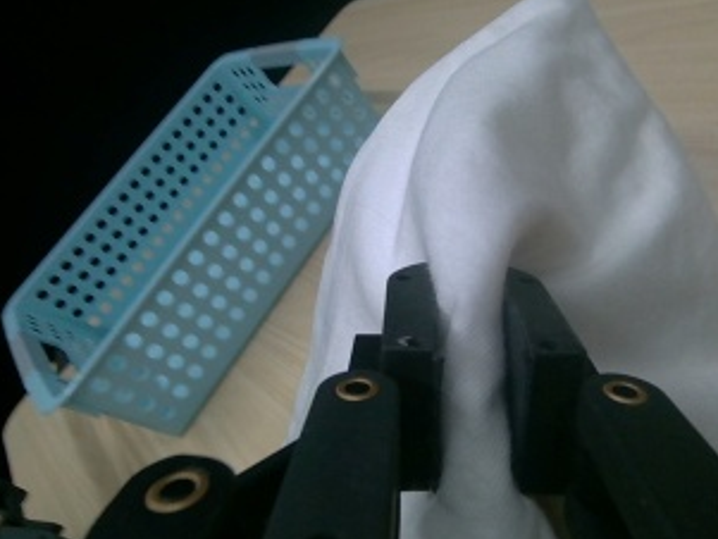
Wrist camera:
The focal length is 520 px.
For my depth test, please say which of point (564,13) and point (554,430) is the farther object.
Point (564,13)
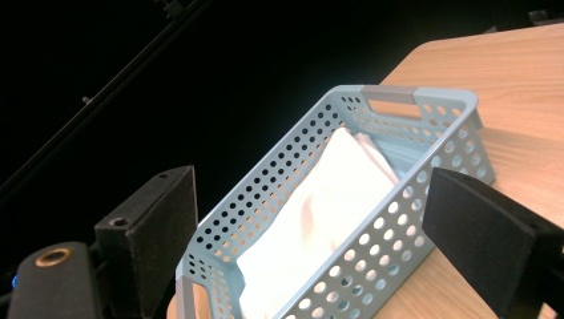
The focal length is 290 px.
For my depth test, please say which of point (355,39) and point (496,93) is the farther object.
Point (355,39)
